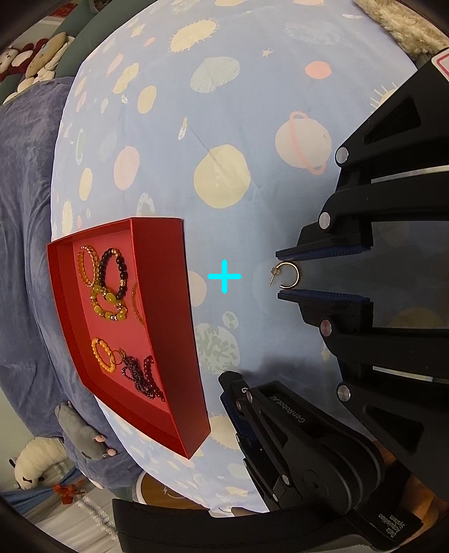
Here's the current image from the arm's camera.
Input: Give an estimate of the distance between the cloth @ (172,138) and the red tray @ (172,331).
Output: The distance is about 15.9 cm.
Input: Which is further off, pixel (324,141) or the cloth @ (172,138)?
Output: My answer is the cloth @ (172,138).
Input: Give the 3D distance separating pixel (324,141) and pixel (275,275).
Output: About 9.3 cm, straight-line.
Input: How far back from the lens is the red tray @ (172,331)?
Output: The depth is 15.3 cm.
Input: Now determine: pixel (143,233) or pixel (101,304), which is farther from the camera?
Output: Pixel (101,304), it's more distant.
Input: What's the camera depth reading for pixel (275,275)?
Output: 13.7 cm.
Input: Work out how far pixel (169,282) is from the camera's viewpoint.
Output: It's roughly 15.0 cm from the lens.
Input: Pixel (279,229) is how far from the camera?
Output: 12.9 cm or so.
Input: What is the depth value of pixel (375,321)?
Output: It's 11.1 cm away.
